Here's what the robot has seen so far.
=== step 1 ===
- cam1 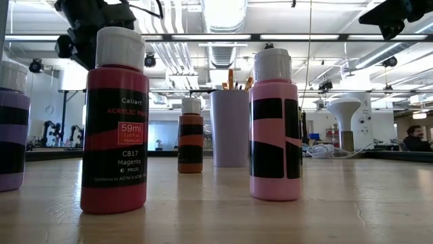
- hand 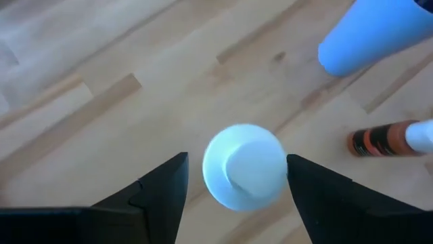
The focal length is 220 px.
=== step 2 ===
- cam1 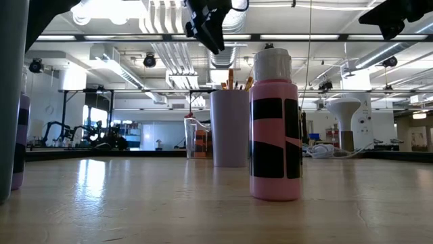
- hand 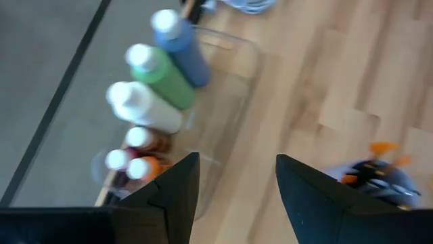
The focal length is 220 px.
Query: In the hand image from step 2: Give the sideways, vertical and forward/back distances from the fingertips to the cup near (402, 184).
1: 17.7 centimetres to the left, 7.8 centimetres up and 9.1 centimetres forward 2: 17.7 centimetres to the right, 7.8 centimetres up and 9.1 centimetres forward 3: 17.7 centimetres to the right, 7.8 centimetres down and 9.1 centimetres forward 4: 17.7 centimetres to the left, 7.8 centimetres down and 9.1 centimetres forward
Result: 3
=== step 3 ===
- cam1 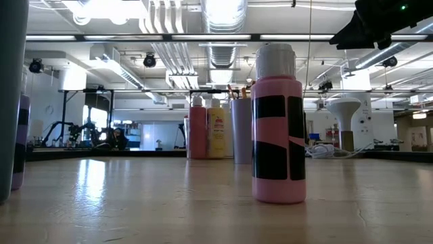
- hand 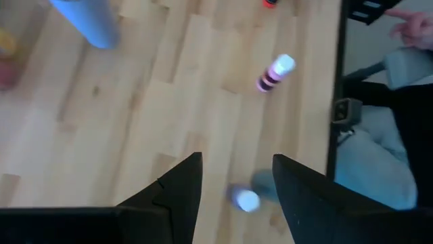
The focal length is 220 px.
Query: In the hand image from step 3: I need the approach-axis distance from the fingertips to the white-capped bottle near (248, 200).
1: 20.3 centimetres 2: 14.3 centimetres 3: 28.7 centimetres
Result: 2
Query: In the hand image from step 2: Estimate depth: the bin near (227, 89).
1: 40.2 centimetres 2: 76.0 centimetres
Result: 1
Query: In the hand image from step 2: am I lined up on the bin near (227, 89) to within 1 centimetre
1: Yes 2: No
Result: 2
